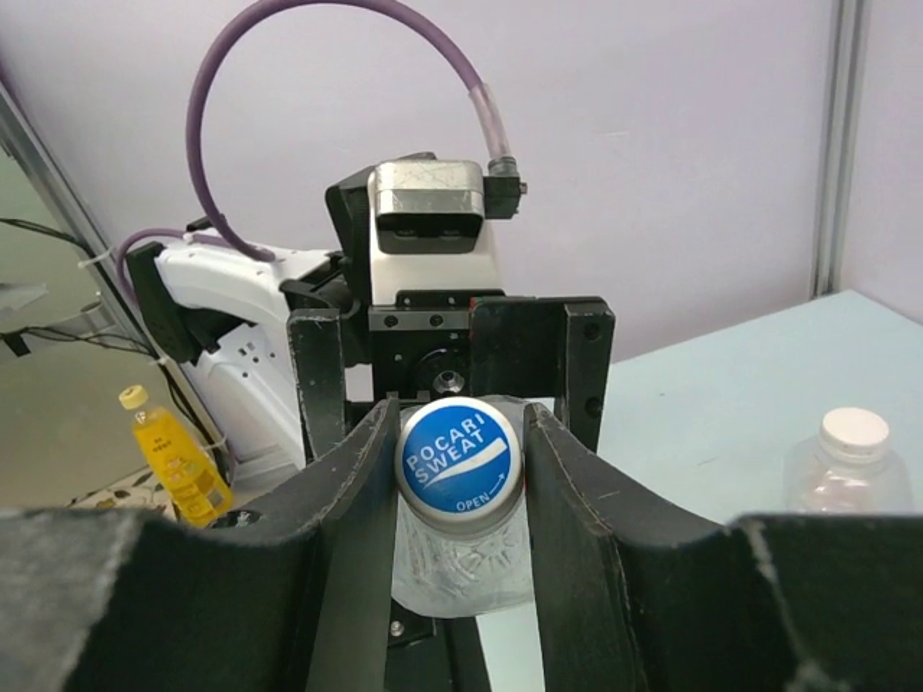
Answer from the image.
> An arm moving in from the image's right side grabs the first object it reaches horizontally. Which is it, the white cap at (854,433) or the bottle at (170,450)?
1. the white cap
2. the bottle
1.
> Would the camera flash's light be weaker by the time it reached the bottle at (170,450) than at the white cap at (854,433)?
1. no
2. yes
2.
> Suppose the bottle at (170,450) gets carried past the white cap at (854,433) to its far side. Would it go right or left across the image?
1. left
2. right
2.
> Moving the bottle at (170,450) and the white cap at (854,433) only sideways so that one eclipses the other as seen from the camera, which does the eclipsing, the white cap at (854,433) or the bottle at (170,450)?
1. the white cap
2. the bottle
1.
